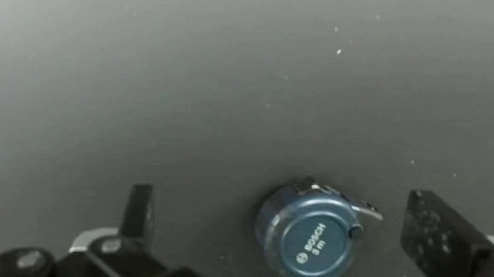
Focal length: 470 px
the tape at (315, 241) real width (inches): 2.4
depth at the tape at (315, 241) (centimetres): 26.9
